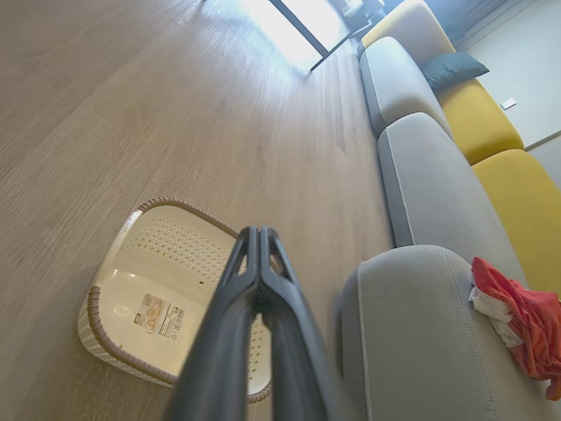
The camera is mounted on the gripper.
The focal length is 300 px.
Guess how far the point at (361, 254) is from the lens. Give it in centimeters.
113.6 centimetres.
farther from camera: the point at (92, 300) or the point at (232, 189)?
The point at (232, 189).
Compute the depth of the point at (368, 391) in camera coordinates. Give it in centimeters.
63.3 centimetres.
what is distance of the point at (15, 50) to the camera
Give it in centimeters.
53.0 centimetres.
Which of the point at (266, 99) and the point at (10, 117) is at the front, depth-wise?
The point at (10, 117).
